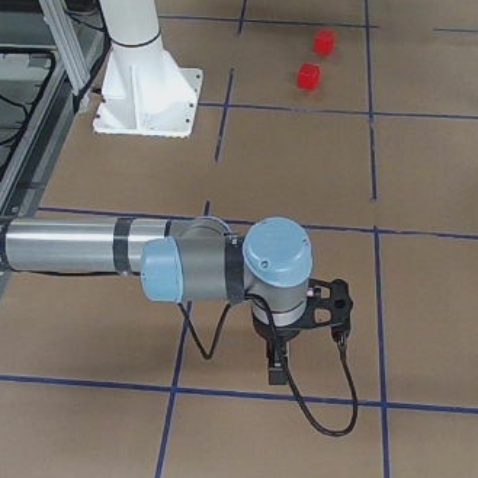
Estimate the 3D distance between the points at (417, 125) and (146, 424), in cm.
100.7
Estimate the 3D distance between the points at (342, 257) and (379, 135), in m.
0.407
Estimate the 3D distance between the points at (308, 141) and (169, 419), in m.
0.773
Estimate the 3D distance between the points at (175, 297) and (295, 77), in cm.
109.1
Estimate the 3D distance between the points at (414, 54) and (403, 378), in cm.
103.7
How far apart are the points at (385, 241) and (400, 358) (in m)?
0.281
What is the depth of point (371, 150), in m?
1.394
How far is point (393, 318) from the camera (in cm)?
111.2
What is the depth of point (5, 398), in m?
1.015
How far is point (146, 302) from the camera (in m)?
1.128
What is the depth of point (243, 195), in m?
1.301
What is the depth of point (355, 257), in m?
1.201
